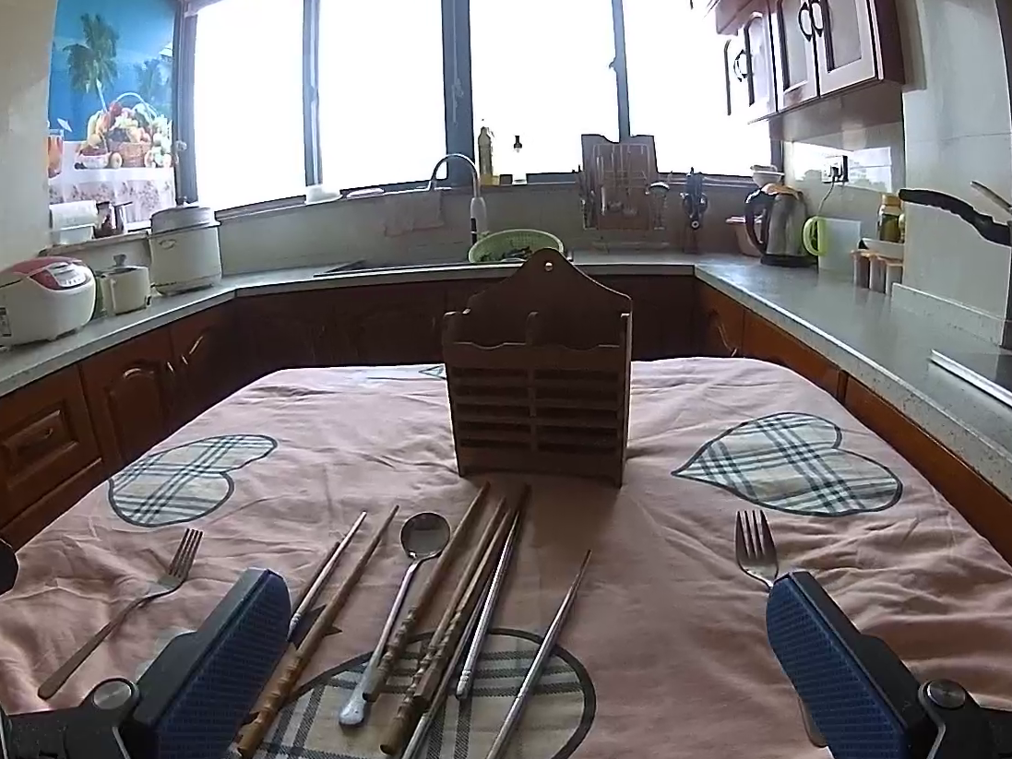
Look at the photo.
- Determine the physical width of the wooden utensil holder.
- About 5.5 inches across.
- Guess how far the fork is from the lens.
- About 11.3 inches from the camera.
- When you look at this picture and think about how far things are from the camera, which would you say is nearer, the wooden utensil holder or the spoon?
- I'd say the spoon.
